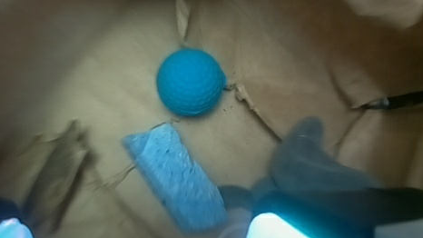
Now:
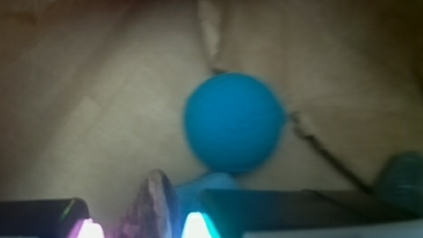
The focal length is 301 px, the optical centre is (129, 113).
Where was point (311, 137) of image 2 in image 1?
[244, 100]
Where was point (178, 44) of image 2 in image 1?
[160, 29]
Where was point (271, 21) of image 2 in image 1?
[227, 21]
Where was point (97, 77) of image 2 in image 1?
[100, 44]
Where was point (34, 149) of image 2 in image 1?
[48, 89]
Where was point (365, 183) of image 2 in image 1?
[279, 136]
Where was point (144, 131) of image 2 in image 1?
[129, 85]
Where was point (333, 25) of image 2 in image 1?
[271, 29]
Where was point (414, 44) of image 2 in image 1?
[327, 47]
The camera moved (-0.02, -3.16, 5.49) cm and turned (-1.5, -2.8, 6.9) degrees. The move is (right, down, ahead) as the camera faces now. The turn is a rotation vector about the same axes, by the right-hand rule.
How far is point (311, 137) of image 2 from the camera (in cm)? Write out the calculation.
Same point in image 1: (244, 100)
Lens distortion: too large to triangulate
Estimated depth ≈ 13.1 cm
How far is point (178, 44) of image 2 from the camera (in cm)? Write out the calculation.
Same point in image 1: (160, 29)
Lens distortion: small
Without the rotation = (160, 29) rotated by (1.5, 2.8, -6.9) degrees = (164, 16)
Shift in y = 16 - 44 = -28 px
Pixels from centre = 16 - 113 = -97 px
Depth = (focal length * move down - pixels from centre * move ahead) / shift = (301 * (-3.16) - (-97) * 5.49) / (-28) = (-951.16 - (-532.53)) / (-28) = -418.63 / (-28) = 15.0 cm
